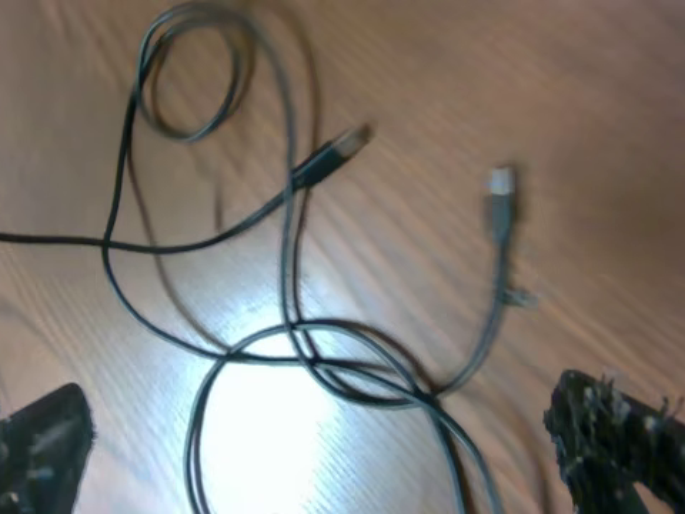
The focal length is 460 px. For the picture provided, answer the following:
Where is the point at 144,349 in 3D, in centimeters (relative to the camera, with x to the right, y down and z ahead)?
(-13.6, 6.3, 30.8)

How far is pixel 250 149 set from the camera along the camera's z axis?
28.1 cm

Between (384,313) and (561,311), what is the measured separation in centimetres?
8.6

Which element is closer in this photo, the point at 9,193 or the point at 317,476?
the point at 317,476

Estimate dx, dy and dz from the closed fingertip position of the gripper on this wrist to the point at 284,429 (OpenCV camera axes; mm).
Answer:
(-27, 69, 181)

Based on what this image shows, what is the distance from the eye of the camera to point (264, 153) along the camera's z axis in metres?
0.278

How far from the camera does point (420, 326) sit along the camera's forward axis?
0.251 meters

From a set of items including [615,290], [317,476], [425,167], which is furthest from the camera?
[317,476]

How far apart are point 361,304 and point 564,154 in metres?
0.126

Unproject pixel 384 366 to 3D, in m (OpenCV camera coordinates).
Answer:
(0.023, 0.060, 0.257)

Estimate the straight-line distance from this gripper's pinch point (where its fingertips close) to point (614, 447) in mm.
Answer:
54

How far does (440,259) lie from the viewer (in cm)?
24.8

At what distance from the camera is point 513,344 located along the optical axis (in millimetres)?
237

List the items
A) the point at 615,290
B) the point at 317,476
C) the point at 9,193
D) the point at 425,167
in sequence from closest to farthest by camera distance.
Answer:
the point at 615,290, the point at 425,167, the point at 317,476, the point at 9,193

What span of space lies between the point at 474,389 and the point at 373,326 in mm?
61

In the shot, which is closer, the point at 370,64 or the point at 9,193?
the point at 370,64

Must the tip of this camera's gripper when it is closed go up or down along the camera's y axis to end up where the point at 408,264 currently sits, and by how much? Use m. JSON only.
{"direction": "up", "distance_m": 0.030}

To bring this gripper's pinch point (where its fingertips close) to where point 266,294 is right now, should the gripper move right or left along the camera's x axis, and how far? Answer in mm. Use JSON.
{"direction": "left", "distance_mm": 39}

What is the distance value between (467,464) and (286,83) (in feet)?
0.768

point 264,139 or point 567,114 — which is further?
point 264,139

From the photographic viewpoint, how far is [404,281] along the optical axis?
9.98 inches

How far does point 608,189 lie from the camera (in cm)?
22.4

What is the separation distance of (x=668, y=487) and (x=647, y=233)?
0.600 feet

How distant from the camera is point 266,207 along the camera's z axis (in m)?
0.277

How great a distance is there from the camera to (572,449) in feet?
0.295

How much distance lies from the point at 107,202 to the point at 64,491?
0.273 meters

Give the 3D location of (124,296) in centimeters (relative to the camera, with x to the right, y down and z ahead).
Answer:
(-15.2, 2.7, 31.2)
